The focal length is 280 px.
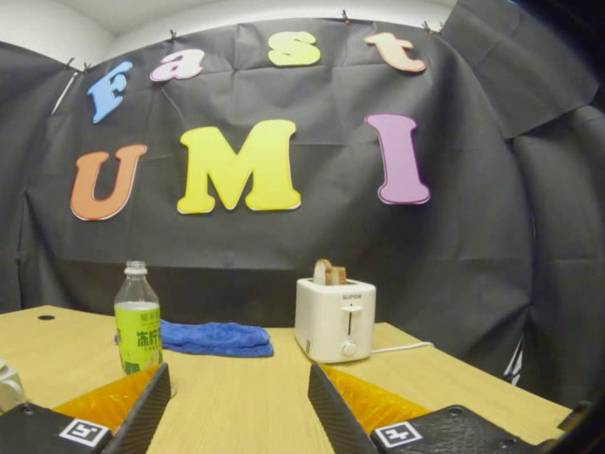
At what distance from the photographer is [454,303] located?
66.3 cm

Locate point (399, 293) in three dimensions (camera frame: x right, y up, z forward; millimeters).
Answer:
(269, -193, 686)

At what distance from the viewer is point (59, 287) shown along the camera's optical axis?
26.69 inches

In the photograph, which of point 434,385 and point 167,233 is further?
point 167,233

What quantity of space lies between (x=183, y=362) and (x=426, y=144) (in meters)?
0.890

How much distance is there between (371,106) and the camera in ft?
2.551

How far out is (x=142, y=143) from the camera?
794mm

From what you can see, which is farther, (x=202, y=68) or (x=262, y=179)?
(x=202, y=68)

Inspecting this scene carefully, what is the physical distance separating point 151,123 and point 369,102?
0.755 meters

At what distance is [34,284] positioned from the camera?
0.674 meters

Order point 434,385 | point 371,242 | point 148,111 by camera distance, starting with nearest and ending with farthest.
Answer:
point 434,385
point 371,242
point 148,111

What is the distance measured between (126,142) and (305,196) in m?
0.691

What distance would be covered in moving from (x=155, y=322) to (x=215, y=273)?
399 millimetres

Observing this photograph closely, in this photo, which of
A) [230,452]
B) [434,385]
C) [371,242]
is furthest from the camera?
[371,242]

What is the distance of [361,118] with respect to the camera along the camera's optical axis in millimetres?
769

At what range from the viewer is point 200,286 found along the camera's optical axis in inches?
27.03

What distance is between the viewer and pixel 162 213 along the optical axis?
0.726 metres

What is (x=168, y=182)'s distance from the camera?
0.750 m

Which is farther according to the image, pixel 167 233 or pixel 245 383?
pixel 167 233

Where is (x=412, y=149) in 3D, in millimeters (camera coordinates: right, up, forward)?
(334, 259, 735)

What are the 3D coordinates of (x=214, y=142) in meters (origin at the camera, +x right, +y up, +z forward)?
(-0.259, 0.301, 0.773)

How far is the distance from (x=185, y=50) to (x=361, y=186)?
1037 mm

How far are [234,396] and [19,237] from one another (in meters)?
1.215
